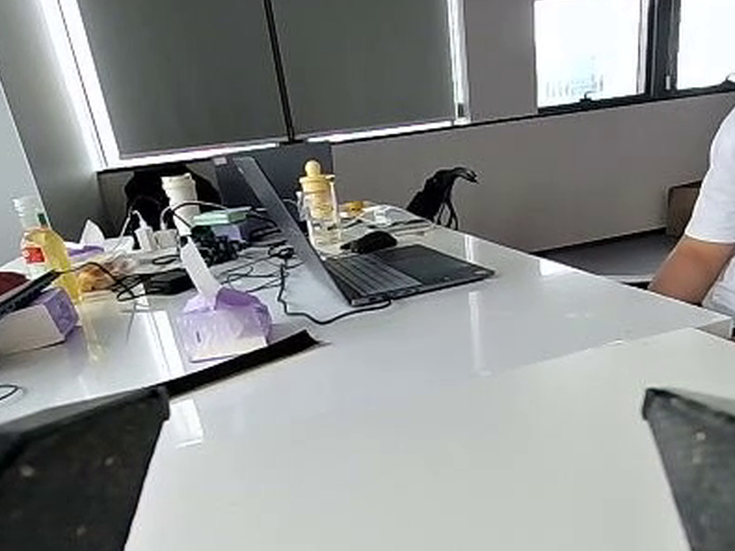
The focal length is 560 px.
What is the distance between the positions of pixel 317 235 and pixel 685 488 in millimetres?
1302

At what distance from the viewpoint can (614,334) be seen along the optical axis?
0.59 metres

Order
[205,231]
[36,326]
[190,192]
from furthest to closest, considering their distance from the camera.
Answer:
[190,192] > [205,231] > [36,326]

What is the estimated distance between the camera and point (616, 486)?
13.34 inches

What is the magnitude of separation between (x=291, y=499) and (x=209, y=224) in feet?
3.77

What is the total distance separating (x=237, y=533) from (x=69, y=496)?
32.3 cm

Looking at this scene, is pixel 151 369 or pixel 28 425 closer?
pixel 28 425

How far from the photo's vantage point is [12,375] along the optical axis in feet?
2.47

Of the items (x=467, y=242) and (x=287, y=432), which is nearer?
(x=287, y=432)

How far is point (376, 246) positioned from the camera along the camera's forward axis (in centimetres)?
121.6

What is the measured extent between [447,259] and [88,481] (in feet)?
3.16

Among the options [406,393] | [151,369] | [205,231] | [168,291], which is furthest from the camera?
[205,231]

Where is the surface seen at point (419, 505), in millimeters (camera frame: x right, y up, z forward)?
(34, -152, 355)

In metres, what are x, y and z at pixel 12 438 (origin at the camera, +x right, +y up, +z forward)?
(-0.040, -0.019, 0.066)

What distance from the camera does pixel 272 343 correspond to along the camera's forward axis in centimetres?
72.5

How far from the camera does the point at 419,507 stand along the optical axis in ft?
1.16

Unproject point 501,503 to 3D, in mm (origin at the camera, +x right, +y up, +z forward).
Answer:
(86, -147, 342)

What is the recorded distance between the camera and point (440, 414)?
1.553 ft

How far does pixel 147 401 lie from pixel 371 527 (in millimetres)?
286

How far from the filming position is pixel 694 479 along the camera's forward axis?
2.97 inches

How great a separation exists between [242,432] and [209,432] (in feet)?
0.11

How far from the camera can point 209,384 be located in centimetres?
62.5
